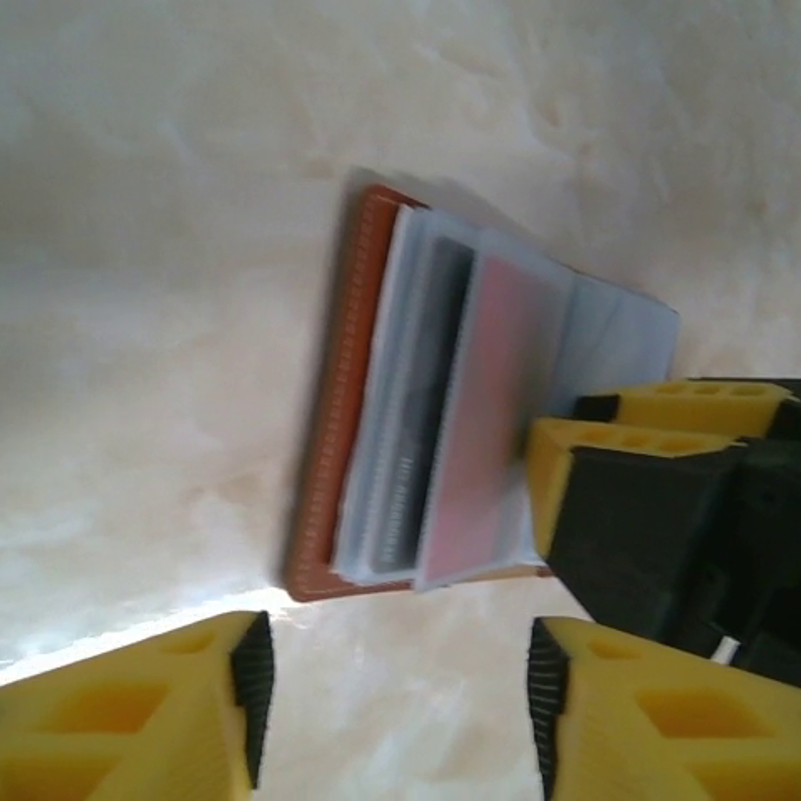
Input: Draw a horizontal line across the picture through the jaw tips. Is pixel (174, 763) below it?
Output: yes
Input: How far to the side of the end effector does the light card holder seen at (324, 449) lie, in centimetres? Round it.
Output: left 2
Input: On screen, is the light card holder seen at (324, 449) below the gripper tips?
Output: no
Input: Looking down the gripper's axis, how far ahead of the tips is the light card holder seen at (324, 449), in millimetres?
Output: 68
